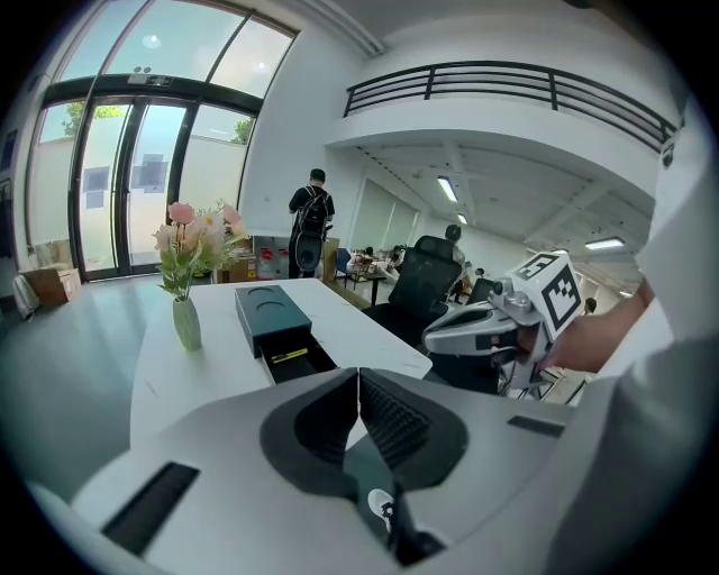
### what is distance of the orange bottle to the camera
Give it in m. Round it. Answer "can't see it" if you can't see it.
can't see it

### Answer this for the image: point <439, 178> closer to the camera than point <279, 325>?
Nope.

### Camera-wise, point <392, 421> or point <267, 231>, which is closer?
Point <392, 421>.

